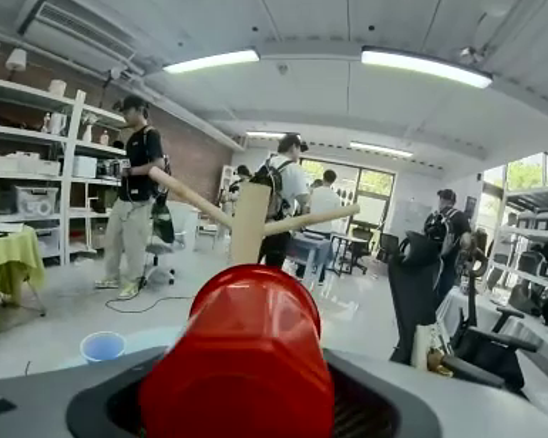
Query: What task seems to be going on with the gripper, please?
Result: Holding or handling a red cup-like object
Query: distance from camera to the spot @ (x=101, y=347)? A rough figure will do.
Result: 0.3m.
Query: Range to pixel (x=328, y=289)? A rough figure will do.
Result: 3.3m.
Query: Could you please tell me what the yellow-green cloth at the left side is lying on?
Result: The yellow-green cloth is draped over a small table or stand next to the white shelves.
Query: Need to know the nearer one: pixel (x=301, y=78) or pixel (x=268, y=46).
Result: Pixel (x=268, y=46).
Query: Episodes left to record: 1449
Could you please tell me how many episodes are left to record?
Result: There are 1449 episodes left to record.
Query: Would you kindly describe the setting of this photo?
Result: It is a bright indoor workshop or lab with shelves, chairs, ceiling lights and several people.
